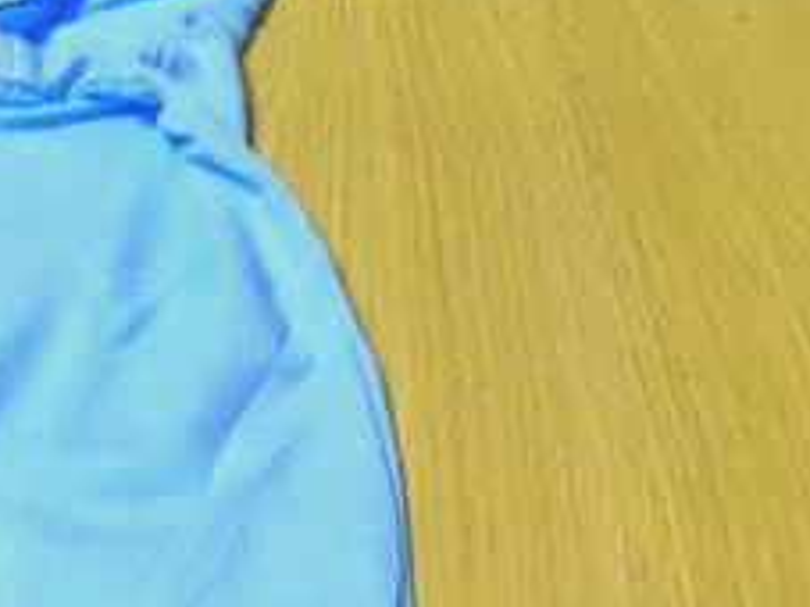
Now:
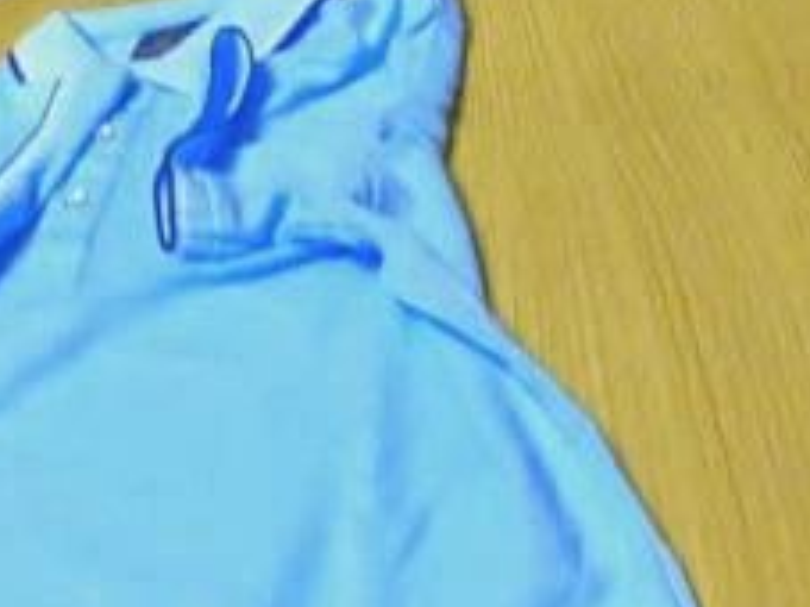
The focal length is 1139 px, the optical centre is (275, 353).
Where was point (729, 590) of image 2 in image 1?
[422, 387]
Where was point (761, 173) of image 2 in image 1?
[527, 80]
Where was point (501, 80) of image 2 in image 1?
[309, 1]
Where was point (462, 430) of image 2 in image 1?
[200, 243]
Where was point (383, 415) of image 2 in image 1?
[132, 226]
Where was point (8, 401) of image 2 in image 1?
out of view
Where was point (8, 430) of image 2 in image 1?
out of view
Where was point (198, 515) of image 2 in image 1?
out of view
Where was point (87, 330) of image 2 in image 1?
out of view
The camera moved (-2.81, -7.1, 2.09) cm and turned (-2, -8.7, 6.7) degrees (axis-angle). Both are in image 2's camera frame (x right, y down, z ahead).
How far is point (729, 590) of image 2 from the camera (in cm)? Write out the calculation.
Same point in image 1: (422, 387)
Lens distortion: too large to triangulate
Estimated depth: about 24.9 cm
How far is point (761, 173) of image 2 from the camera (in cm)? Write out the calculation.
Same point in image 1: (527, 80)
Lens distortion: too large to triangulate
Estimated depth: about 35.9 cm
